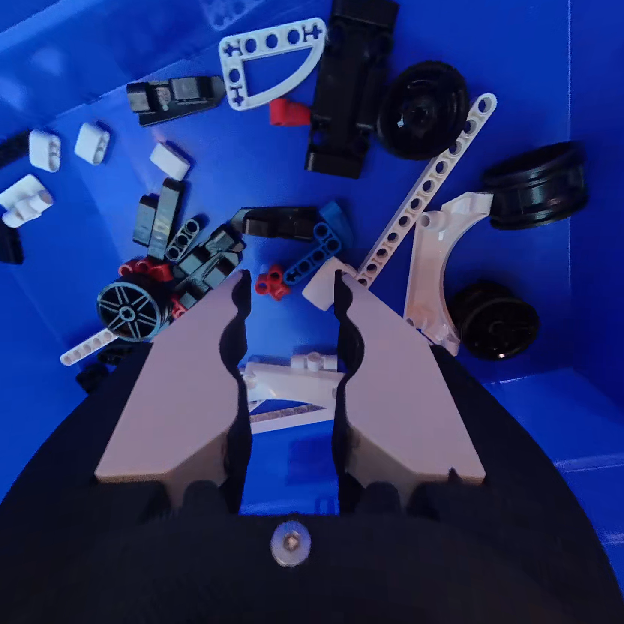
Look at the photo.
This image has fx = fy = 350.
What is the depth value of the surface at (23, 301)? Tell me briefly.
Roughly 177 mm from the viewpoint.
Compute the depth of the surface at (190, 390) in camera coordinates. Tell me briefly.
Roughly 79 mm from the viewpoint.
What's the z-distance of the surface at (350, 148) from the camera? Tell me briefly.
Approximately 136 mm.
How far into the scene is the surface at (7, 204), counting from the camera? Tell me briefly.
Somewhere near 155 mm.
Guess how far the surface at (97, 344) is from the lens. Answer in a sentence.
The surface at (97, 344) sits about 182 mm away.
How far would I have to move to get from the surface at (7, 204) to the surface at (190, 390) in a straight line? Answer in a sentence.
It comes to 156 mm.
